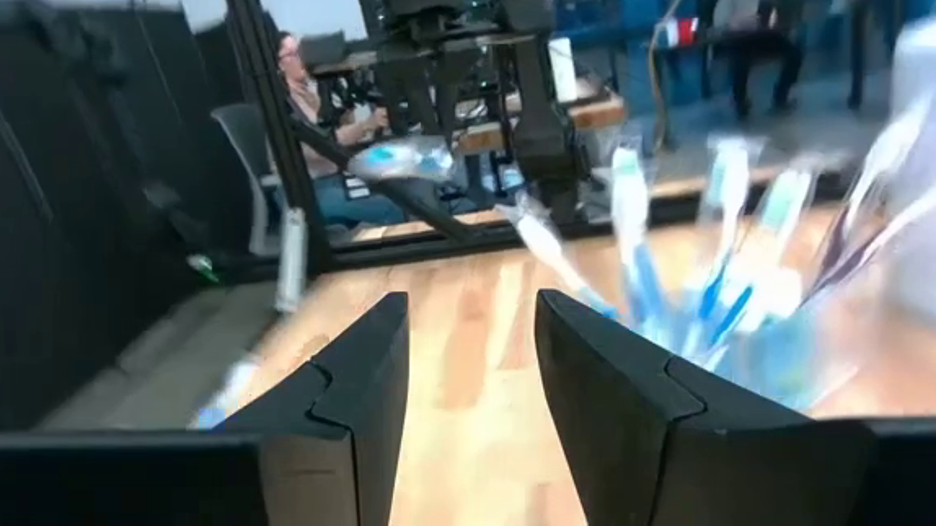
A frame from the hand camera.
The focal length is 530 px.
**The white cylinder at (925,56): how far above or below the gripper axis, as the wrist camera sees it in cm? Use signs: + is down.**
-4.0

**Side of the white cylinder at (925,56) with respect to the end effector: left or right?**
right

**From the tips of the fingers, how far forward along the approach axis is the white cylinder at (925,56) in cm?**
27.7

